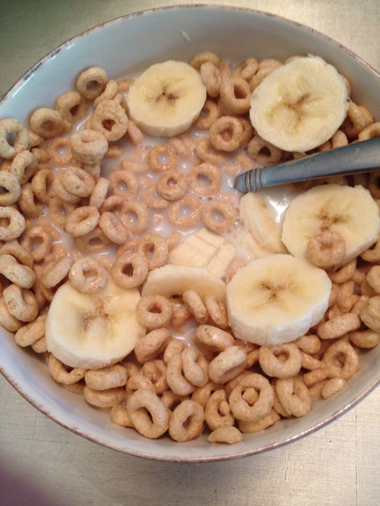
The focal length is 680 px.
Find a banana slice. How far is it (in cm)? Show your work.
Position in the image: (276, 299)
Endpoints: (228, 317), (329, 279)
Size in pixels = √((329 - 228)² + (317 - 279)²) = 108 px
Real size ≈ 3.2 cm
Distance = focal length × real size / size in pixels = 680 × 3.2 / 108 = 20.1 cm
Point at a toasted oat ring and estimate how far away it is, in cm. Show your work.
Position in the image: (257, 405)
Endpoints: (239, 419), (264, 377)
Size in pixels = √((264 - 239)² + (419 - 377)²) = 49 px
Real size ≈ 1.4 cm
Distance = focal length × real size / size in pixels = 680 × 1.4 / 49 = 19.4 cm
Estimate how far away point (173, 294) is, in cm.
21.7
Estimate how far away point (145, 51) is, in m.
0.235
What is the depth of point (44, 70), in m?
0.221
